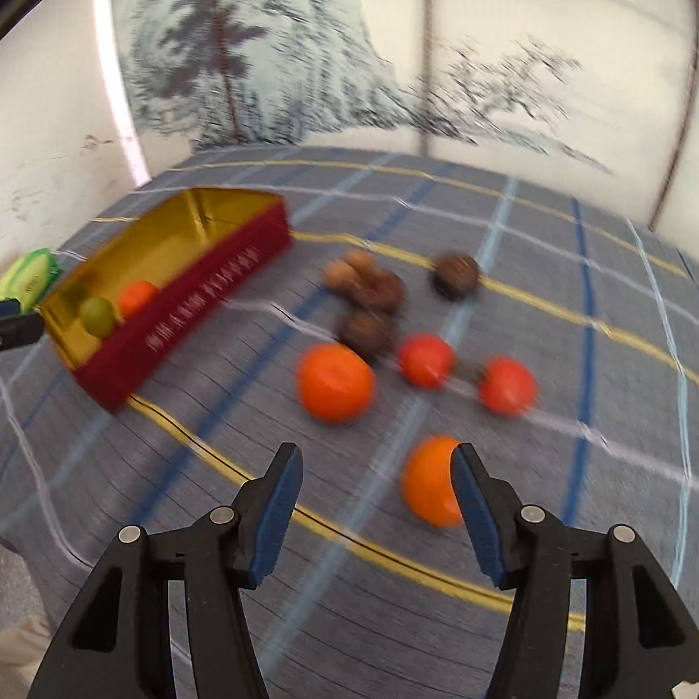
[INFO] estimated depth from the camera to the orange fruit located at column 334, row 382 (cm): 16.6
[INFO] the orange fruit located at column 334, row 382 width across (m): 0.041
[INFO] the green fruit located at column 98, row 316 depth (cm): 21.3
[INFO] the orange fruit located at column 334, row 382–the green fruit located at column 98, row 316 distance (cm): 23.4
